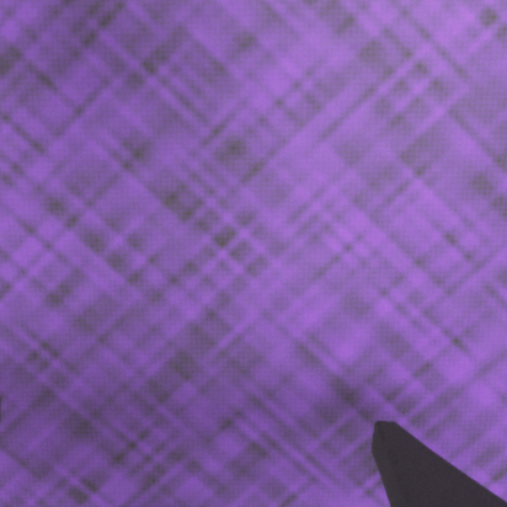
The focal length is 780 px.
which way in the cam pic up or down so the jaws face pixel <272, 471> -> Pointing the TCP at pixel <272, 471> means moving it in the image down.
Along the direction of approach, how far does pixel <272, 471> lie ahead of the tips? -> The fingertips would come level with pixel <272, 471> after a forward move of 2.1 cm.
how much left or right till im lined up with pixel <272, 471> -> Taken left-right from the claw, pixel <272, 471> is located 1.7 cm right.
